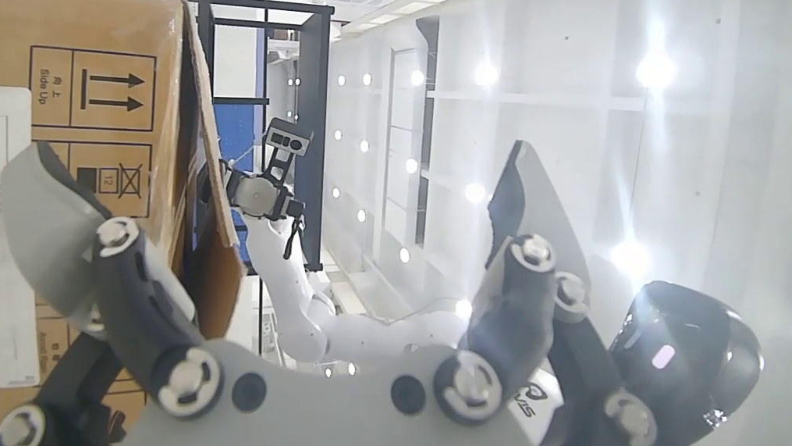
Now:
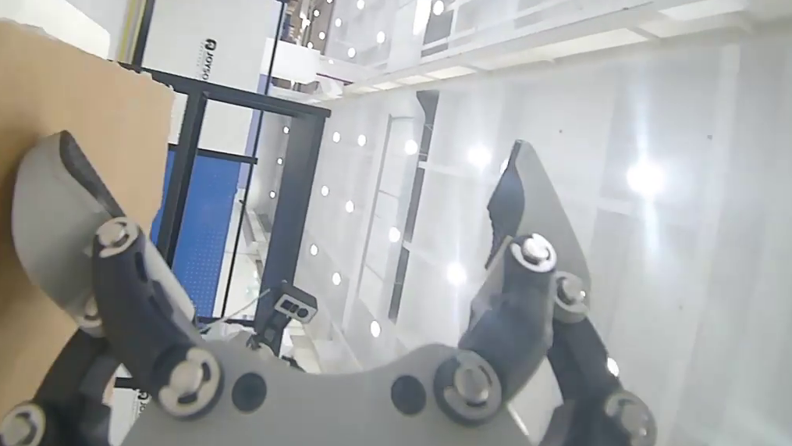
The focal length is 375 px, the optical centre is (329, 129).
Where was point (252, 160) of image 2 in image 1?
[263, 101]
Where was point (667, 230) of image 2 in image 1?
[679, 118]
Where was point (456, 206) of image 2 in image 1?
[468, 127]
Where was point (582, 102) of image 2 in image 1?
[585, 3]
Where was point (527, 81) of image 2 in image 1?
out of view
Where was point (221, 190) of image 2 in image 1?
[239, 136]
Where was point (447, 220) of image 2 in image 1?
[461, 142]
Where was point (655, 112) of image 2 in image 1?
[660, 2]
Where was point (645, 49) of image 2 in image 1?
out of view
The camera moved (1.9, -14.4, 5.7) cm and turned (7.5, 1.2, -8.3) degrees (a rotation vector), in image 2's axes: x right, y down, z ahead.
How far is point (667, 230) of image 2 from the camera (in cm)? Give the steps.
Same point in image 1: (679, 118)
Lens distortion: too large to triangulate
Depth ≈ 361.5 cm
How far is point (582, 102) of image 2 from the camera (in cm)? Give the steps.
Same point in image 1: (585, 3)
Lens distortion: too large to triangulate
Depth ≈ 450.9 cm
